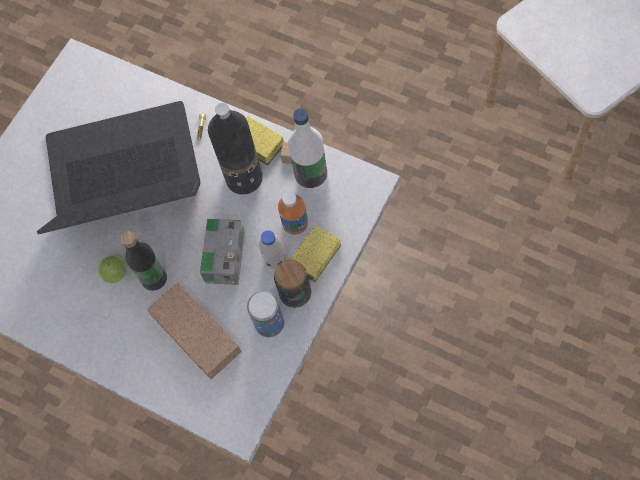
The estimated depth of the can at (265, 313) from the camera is one hundred ninety-eight centimetres.
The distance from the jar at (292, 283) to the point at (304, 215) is nineteen centimetres.
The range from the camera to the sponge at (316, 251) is two hundred thirteen centimetres.
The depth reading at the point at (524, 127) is three hundred twenty-six centimetres.
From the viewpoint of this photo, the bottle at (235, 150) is two hundred four centimetres away.
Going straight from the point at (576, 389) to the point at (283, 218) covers one hundred twenty-six centimetres.
